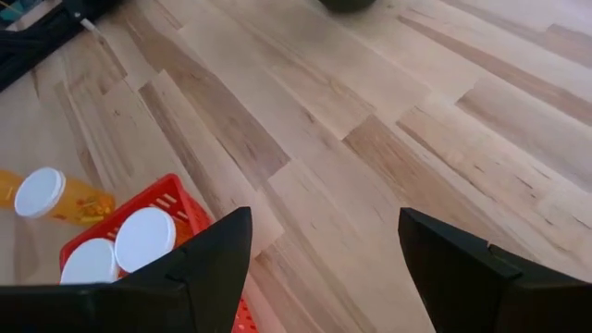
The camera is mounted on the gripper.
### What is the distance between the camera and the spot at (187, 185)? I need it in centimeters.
29.8

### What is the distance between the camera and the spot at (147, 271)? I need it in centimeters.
6.2

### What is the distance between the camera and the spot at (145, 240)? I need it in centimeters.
20.3

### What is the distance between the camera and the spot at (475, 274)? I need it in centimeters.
6.6

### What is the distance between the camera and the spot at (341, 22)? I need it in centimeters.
33.0

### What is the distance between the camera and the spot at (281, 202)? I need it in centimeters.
26.2

